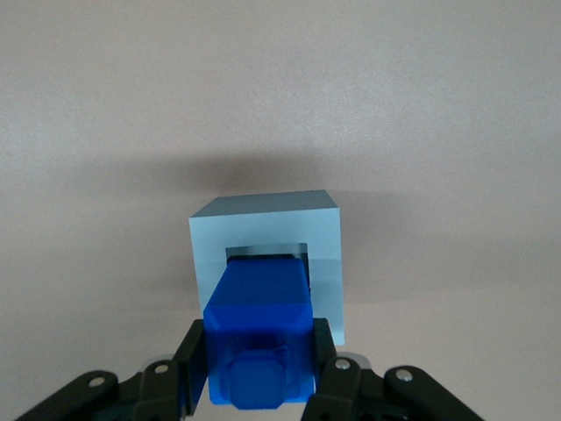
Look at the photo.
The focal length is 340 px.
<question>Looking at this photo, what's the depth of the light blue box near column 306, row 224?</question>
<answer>~20.0 cm</answer>
